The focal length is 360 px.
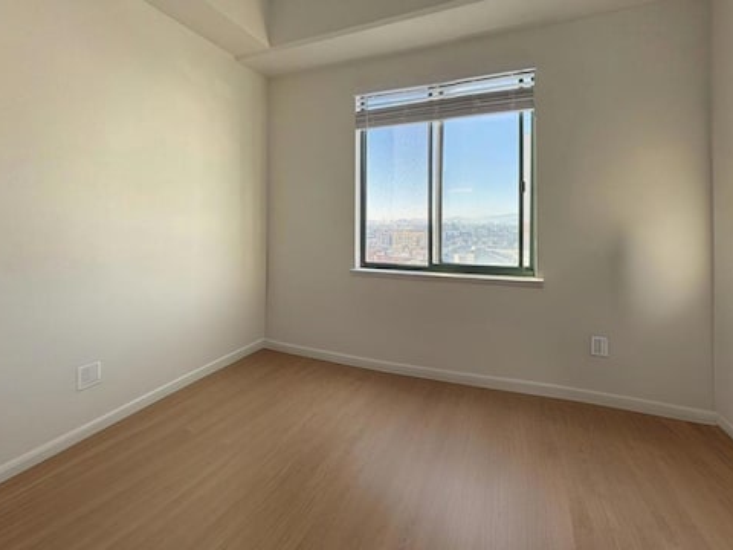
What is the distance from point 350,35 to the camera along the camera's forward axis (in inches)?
109

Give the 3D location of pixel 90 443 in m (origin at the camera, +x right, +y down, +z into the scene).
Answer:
(-1.53, 0.95, 2.20)

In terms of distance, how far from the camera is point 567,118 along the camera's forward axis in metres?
2.40

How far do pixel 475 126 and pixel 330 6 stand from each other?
1404mm

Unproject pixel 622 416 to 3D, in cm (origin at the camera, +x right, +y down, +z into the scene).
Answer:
(168, 92, 223)

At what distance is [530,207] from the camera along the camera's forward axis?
8.62 ft

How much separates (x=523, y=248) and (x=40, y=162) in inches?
116

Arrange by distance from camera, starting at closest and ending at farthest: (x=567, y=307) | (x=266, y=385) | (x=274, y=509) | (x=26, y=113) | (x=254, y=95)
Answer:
1. (x=274, y=509)
2. (x=26, y=113)
3. (x=567, y=307)
4. (x=266, y=385)
5. (x=254, y=95)

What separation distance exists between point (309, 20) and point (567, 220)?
8.09 feet

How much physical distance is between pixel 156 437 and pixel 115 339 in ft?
2.22

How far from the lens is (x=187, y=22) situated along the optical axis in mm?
2745

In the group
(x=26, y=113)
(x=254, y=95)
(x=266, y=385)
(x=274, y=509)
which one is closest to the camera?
(x=274, y=509)

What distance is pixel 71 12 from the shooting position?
6.95 feet

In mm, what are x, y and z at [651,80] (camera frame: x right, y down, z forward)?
(1829, -1247, 2165)

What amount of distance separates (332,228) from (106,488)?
7.54 feet

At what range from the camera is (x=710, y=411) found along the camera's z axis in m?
2.07

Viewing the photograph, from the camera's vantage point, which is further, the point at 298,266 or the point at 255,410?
the point at 298,266

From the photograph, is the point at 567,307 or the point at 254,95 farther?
the point at 254,95

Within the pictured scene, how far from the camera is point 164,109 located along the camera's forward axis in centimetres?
266

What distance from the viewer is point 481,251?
2.85 metres

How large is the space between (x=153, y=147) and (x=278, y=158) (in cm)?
119

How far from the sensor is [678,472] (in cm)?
167

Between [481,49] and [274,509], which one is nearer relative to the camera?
[274,509]
